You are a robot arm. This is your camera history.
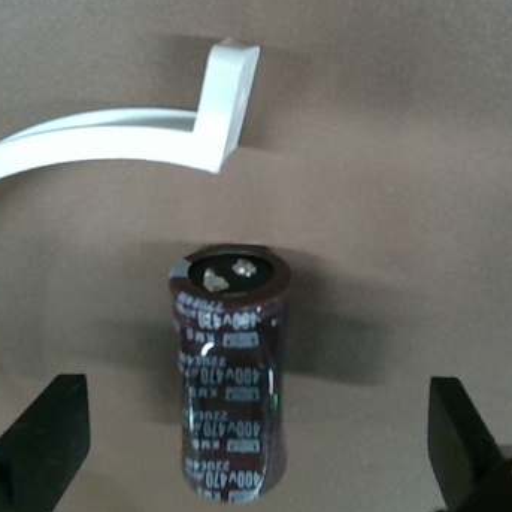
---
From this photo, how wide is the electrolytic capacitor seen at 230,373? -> 0.024m.
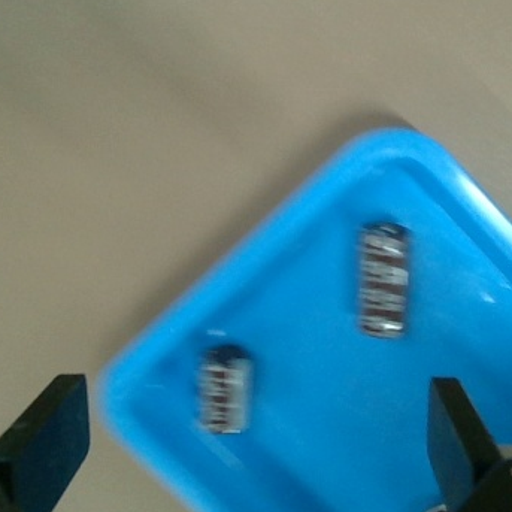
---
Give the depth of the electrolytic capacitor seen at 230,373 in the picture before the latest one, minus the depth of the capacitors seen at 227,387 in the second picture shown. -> -0.206m.
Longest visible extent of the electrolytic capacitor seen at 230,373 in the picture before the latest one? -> 0.067m.
